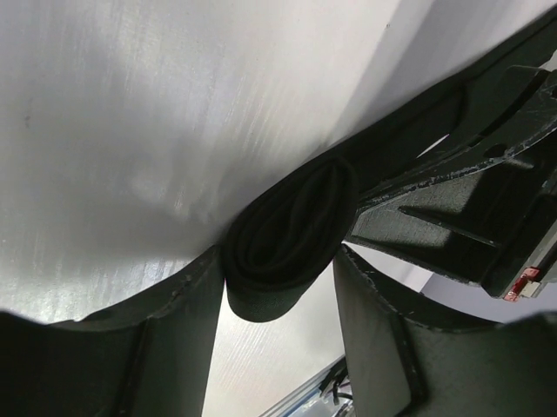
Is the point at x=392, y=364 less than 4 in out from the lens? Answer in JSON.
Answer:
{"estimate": true}
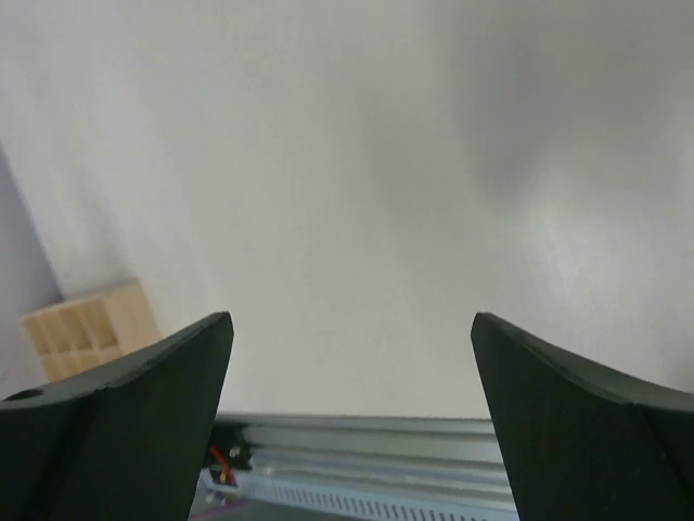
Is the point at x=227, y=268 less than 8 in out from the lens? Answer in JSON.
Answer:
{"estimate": false}
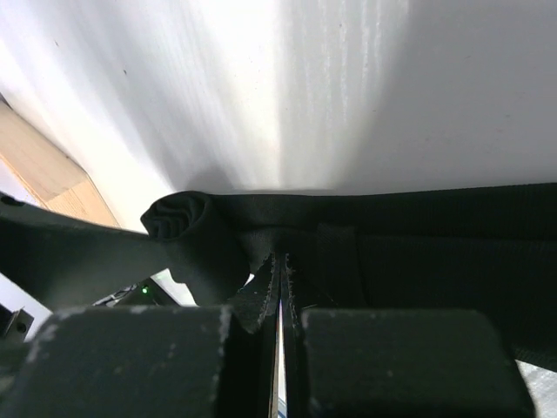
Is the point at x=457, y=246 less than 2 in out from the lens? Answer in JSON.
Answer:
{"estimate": false}
